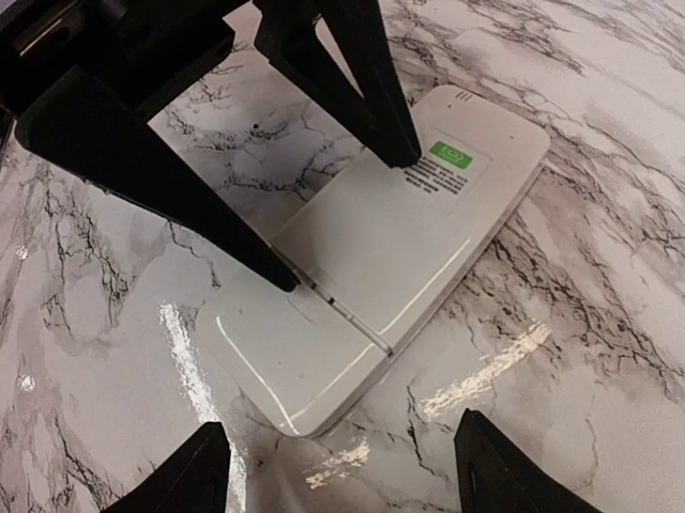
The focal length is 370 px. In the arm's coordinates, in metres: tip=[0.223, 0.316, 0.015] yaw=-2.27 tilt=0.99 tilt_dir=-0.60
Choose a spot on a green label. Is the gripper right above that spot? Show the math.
Green label: pixel (441, 150)
Spot straight below the gripper: (346, 438)
Offset right in the image ≈ 0.038 m
Offset up in the image ≈ 0.092 m
Image right, in the arm's axes = (cos(yaw), sin(yaw)) = (cos(-2.27), sin(-2.27)) = (-0.644, -0.765)
Image up, in the arm's axes = (-sin(yaw), cos(yaw)) = (0.765, -0.644)
Move = offset right * image right + offset up * image up = 0.038 * (-0.644, -0.765) + 0.092 * (0.765, -0.644) = (0.046, -0.088) m
Goal = tip + move = (0.223, 0.316) + (0.046, -0.088) = (0.269, 0.228) m
Length of the move = sqrt(0.046^2 + (-0.088)^2) = 0.099 m
Lined up (within 0.02 m)? 0.099 >= 0.02, so no
